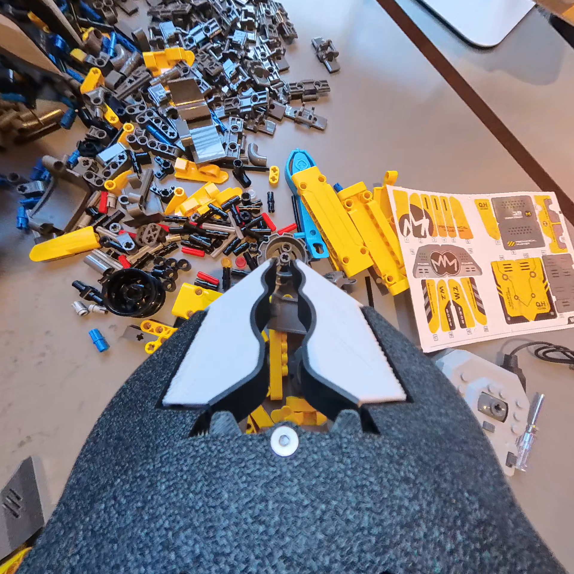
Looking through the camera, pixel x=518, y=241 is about 21.8 cm away.
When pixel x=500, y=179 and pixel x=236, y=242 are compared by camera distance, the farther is pixel x=500, y=179.
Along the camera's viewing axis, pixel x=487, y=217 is 21.9 cm out.
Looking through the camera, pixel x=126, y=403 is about 6.2 cm away.
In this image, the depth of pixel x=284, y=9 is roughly 22.0 cm.
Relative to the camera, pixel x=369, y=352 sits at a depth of 7.7 cm.
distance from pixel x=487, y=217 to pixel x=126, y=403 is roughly 28.9 cm
